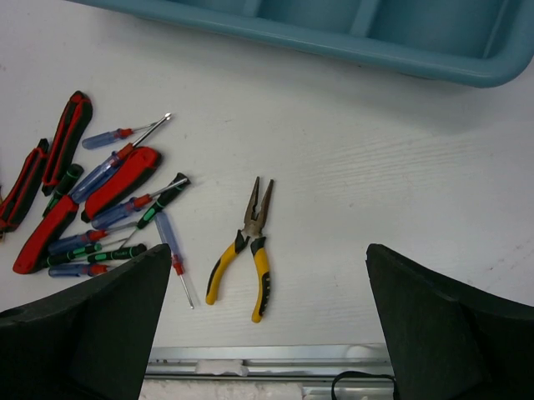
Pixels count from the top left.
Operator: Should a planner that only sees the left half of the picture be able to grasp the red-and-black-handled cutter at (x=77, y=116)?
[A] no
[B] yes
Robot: [B] yes
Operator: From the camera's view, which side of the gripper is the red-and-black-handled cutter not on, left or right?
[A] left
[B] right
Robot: [B] right
